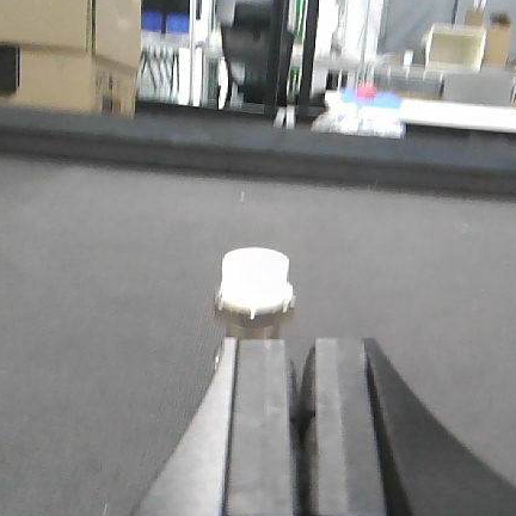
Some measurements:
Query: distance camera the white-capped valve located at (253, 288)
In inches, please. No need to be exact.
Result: ~14 in
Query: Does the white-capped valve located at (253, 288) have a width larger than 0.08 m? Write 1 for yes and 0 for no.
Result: 0
